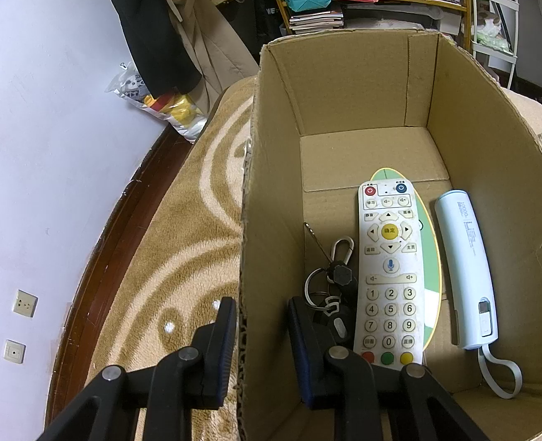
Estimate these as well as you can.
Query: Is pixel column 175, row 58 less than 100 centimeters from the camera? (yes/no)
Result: yes
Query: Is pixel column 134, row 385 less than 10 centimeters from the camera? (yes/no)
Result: yes
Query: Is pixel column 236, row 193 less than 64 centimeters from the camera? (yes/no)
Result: yes
